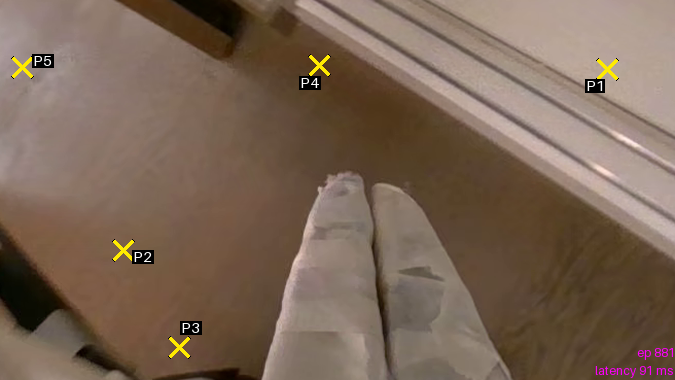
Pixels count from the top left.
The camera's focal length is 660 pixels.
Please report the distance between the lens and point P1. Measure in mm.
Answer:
775 mm
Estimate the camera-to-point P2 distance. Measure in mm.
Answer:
1135 mm
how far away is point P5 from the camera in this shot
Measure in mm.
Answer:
1380 mm
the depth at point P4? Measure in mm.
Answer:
1027 mm
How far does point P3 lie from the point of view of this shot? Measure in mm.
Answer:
1034 mm
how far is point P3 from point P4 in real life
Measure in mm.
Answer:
493 mm
